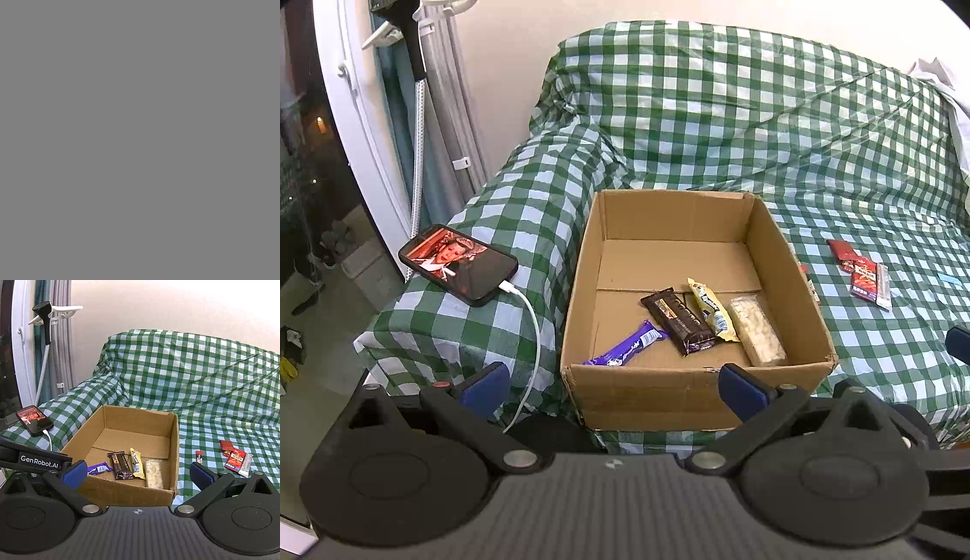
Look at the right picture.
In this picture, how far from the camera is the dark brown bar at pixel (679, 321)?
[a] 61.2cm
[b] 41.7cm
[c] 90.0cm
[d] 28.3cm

[b]

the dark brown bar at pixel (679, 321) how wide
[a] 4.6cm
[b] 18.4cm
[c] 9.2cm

[a]

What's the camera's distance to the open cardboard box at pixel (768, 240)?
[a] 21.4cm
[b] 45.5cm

[b]

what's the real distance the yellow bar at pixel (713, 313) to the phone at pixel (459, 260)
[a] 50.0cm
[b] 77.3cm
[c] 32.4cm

[c]

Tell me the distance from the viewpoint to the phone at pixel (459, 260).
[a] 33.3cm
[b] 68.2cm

[a]

